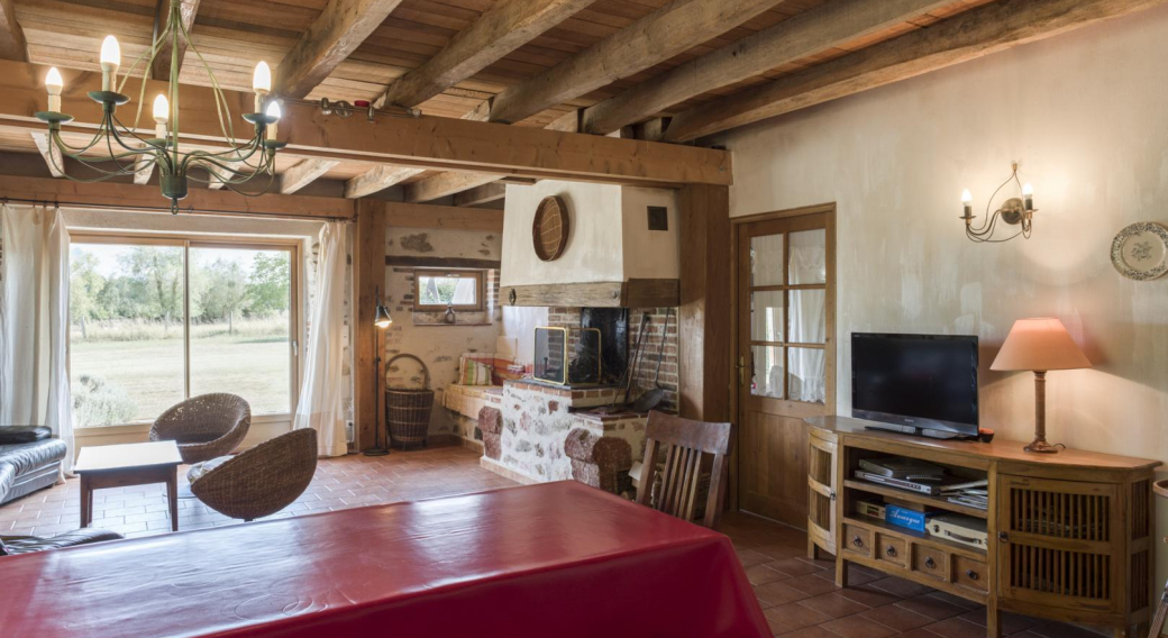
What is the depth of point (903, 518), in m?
3.564
